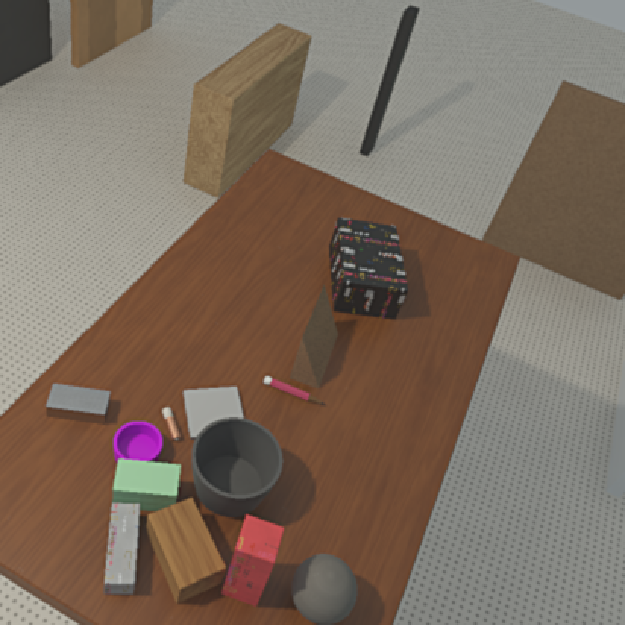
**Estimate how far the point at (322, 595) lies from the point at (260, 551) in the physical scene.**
0.085 meters

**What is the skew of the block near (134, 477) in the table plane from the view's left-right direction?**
2°

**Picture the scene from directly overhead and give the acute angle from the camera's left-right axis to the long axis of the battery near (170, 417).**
65°

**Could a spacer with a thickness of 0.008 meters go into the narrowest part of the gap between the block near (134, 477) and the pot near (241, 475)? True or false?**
true

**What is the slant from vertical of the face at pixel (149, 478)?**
90°

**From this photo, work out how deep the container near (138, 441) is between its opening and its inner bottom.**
0.020 meters

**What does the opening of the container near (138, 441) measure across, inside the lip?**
0.049 meters

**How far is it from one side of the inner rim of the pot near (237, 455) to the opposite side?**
0.094 meters

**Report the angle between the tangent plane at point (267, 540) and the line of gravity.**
90°

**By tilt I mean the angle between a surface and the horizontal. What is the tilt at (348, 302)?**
90°

